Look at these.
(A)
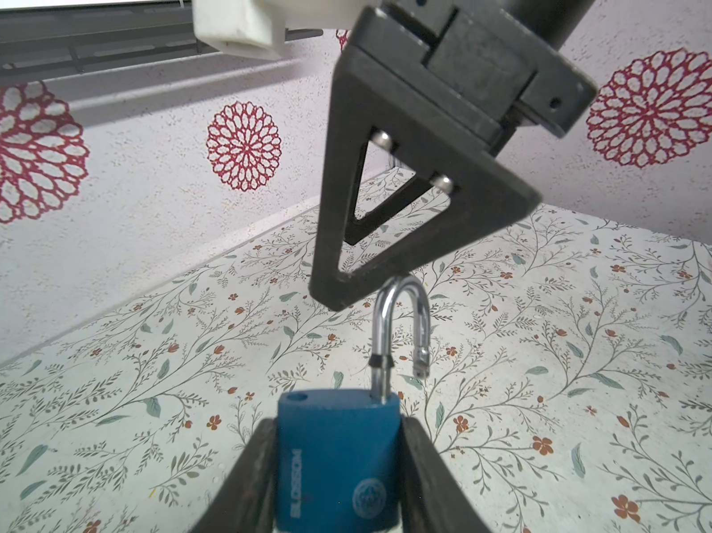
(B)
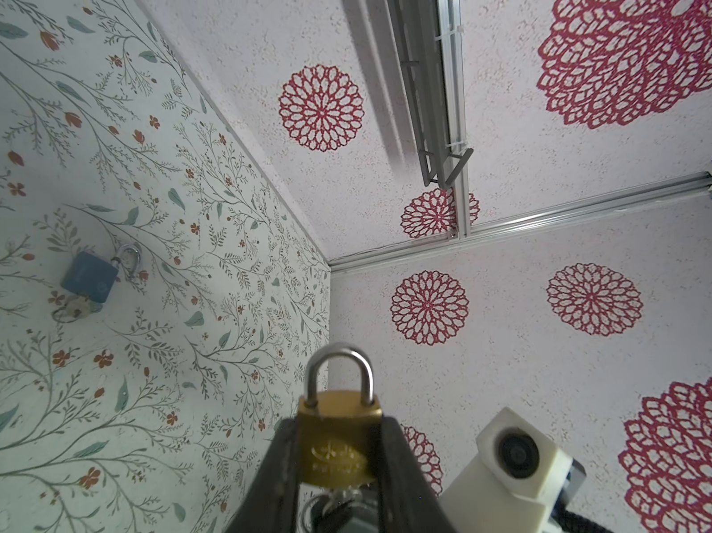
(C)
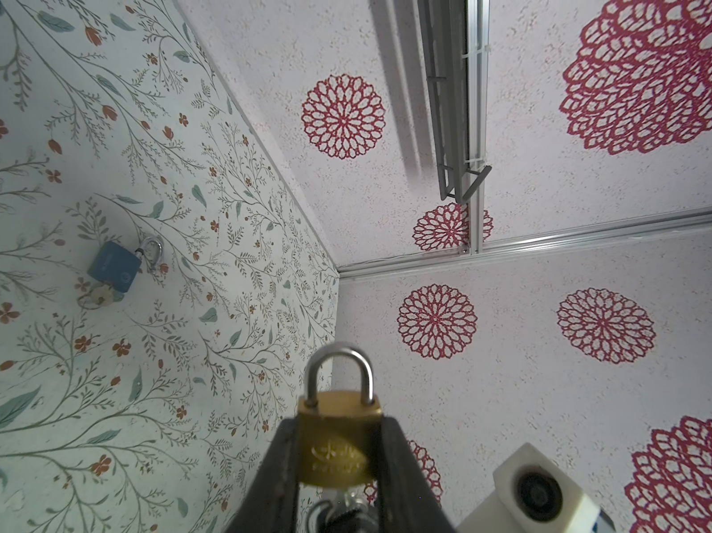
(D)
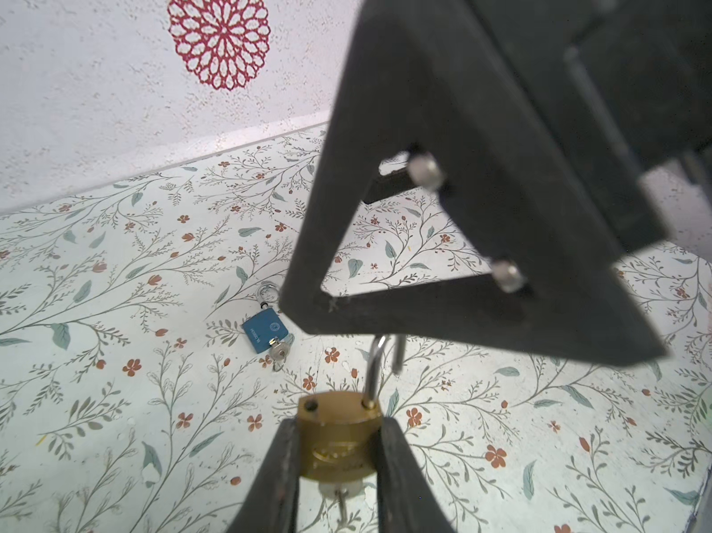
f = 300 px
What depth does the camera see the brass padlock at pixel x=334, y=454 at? 7.6 cm
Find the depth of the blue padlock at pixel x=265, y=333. 30.7 cm
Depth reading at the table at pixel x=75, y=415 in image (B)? 25.2 cm
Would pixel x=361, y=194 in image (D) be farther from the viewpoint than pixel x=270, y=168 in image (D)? No
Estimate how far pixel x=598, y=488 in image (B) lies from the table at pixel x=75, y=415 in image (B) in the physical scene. 78.7 cm
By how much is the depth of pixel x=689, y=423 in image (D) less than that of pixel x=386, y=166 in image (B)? 38.7 cm
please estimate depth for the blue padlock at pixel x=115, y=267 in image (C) 27.8 cm
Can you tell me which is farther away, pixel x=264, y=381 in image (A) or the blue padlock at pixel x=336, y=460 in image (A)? Pixel x=264, y=381 in image (A)
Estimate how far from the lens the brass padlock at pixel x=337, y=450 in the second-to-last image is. 7.7 cm
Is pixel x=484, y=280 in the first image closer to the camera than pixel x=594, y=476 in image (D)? No
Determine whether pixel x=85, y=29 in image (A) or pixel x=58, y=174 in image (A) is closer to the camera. Pixel x=85, y=29 in image (A)
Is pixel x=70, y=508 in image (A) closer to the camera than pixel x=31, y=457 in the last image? No
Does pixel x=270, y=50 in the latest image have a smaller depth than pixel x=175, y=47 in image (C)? No
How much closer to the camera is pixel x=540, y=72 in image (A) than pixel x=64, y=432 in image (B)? 16.1 cm
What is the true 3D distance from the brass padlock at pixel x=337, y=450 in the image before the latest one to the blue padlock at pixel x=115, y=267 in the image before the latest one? 30.9 cm
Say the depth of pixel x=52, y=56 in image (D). 37.2 cm
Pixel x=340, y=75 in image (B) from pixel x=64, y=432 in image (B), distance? 59.4 cm
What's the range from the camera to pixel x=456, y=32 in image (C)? 41.9 cm
